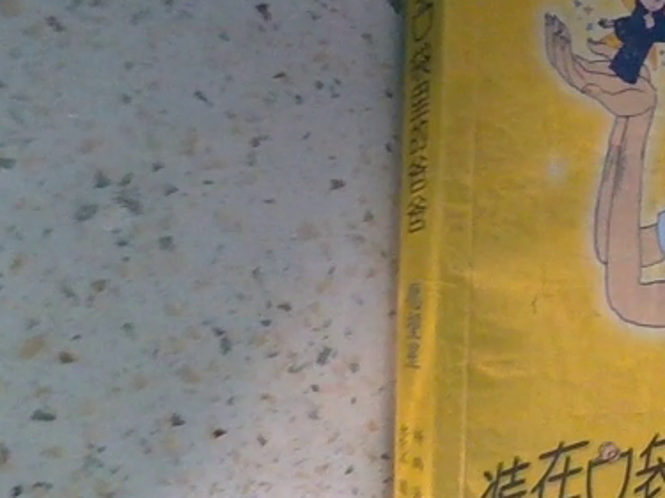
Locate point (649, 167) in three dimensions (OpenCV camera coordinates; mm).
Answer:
(70, -18, 148)

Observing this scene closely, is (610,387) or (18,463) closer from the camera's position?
(18,463)

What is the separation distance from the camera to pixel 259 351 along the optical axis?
0.138 meters

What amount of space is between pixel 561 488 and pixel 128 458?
9.0 centimetres

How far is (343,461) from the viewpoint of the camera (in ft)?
0.473

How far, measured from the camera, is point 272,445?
139 millimetres

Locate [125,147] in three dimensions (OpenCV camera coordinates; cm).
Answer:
(-3.7, -1.8, 13.0)

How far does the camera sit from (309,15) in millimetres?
139

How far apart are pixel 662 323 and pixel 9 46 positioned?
5.56 inches

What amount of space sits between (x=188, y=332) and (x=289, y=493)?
0.130 ft

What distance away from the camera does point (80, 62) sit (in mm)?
127

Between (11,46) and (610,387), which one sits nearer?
(11,46)

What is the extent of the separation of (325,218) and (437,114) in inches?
1.20

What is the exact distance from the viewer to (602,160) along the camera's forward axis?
144 mm

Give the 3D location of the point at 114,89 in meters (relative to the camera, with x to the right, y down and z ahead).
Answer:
(-0.038, -0.028, 0.129)

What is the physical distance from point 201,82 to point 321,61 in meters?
0.024

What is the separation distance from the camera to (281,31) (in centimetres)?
13.8

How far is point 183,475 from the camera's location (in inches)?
5.28

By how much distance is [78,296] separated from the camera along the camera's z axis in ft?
0.420
